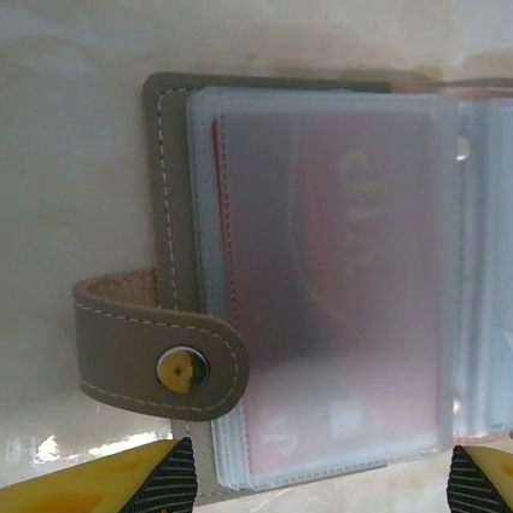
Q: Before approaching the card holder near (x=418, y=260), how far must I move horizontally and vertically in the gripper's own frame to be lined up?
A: right: 0.024 meters and up: 0.026 meters
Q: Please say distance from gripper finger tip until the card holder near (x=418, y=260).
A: 0.057 meters
